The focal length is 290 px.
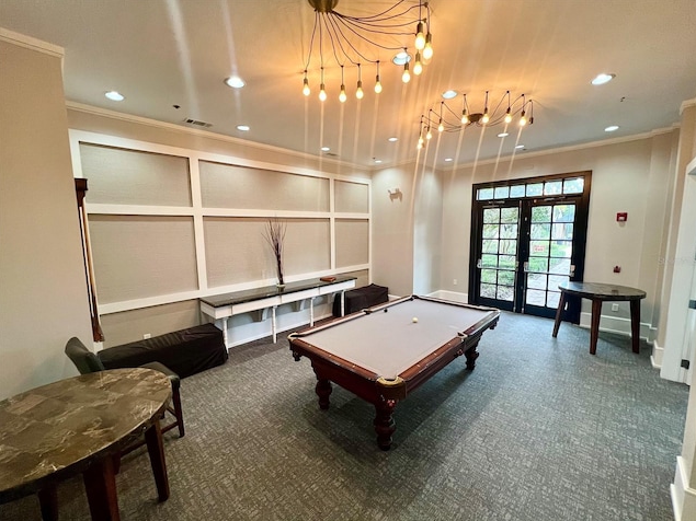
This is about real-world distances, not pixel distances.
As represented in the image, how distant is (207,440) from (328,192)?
409cm

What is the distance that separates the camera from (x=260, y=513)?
5.46 ft

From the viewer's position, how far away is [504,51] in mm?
2070

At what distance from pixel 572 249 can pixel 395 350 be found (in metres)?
4.18

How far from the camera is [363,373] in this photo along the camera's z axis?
1934mm

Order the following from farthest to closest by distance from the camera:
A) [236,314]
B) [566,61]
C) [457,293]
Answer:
[457,293]
[236,314]
[566,61]

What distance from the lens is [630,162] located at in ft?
13.6

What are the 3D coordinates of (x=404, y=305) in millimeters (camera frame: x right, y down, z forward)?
(716, 571, 3585)

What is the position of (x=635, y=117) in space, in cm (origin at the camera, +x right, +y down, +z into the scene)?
(337, -168, 335)

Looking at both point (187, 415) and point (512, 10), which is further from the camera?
point (187, 415)

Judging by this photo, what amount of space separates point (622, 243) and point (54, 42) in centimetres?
662

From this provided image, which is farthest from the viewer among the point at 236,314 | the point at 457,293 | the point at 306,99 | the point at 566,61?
the point at 457,293

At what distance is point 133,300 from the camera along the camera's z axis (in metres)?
3.31

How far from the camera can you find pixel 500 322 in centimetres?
486

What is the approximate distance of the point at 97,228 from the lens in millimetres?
3056

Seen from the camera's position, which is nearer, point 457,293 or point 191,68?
point 191,68

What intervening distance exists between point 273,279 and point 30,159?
2.99m

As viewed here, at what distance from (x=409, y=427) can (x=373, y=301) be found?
3.11 m

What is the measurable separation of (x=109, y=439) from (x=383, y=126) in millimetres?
3724

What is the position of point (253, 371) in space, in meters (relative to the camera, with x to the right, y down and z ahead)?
(-1.11, 1.31, 3.37)

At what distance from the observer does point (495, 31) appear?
6.04 ft

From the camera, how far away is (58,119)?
2039mm

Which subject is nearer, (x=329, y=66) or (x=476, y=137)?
(x=329, y=66)
